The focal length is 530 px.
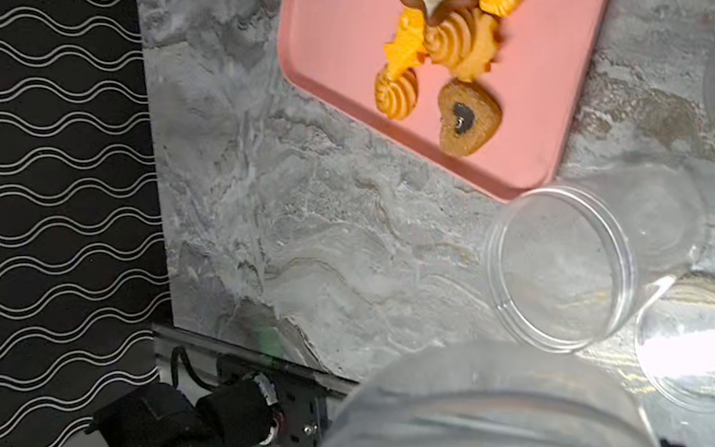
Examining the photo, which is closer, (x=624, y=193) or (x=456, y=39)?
(x=624, y=193)

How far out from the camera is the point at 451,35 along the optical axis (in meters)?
0.325

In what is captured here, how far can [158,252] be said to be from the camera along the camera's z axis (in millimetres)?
866

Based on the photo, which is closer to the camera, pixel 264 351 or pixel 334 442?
pixel 334 442

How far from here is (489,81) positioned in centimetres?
33.8

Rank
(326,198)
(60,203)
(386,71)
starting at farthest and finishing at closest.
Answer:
(60,203), (326,198), (386,71)

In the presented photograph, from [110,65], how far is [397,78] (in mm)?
574

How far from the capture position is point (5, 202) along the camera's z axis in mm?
761

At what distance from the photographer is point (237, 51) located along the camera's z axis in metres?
0.587

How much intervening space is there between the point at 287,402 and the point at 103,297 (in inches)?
14.55

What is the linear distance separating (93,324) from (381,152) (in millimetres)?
552

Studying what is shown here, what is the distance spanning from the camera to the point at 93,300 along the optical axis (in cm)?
81.8

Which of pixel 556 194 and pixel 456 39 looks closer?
pixel 556 194

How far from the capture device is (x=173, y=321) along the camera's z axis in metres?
0.811

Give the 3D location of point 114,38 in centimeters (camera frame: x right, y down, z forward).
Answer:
(-32.4, -24.4, 82.3)

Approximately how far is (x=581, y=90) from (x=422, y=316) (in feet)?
0.698

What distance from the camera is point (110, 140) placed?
0.826 m

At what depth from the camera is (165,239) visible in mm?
792

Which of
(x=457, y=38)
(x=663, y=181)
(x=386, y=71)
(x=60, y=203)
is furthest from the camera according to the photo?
(x=60, y=203)

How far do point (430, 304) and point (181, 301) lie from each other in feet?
1.498

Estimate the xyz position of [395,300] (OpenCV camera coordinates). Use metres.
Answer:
(0.035, 0.058, 0.449)

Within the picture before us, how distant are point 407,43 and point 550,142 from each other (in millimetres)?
124

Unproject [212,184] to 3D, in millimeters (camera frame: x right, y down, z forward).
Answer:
(-158, -46, 672)
